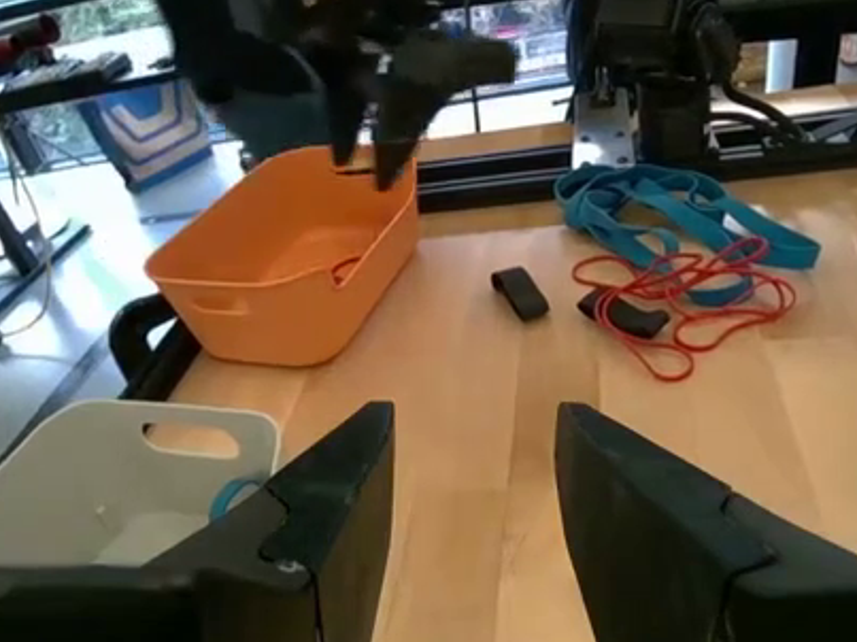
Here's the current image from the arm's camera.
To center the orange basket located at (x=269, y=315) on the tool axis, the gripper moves 4.2 inches to the left and 3.8 inches down.
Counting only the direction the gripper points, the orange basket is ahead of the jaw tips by 12.2 inches.
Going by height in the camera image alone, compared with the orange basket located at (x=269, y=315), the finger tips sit lower.
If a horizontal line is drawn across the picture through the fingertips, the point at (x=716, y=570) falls below it.
